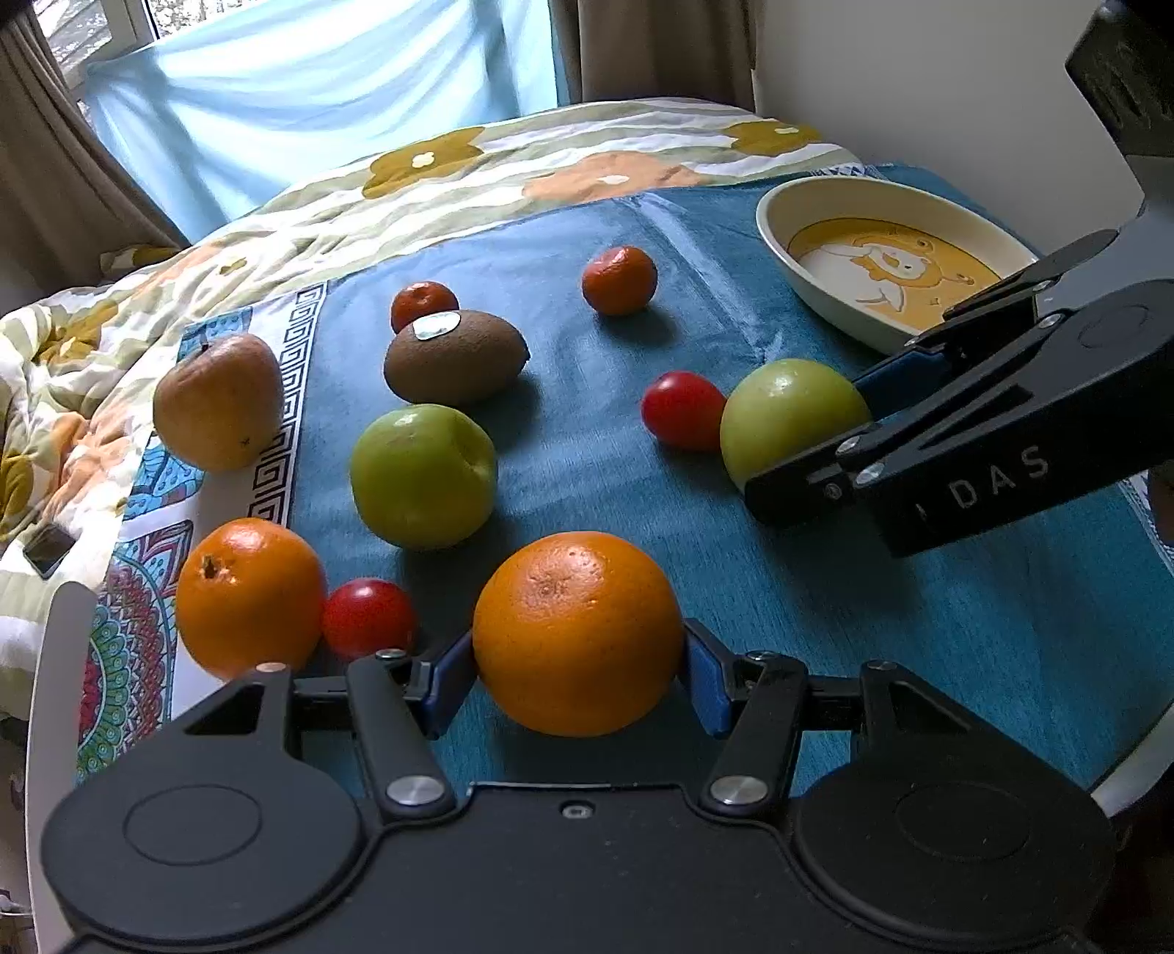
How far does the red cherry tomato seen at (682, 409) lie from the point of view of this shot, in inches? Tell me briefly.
Somewhere near 8.0 inches.
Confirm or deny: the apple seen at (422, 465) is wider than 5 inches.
no
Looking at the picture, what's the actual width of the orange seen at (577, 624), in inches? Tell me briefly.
Something like 2.0 inches.
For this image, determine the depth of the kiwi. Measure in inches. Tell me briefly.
About 8.8 inches.
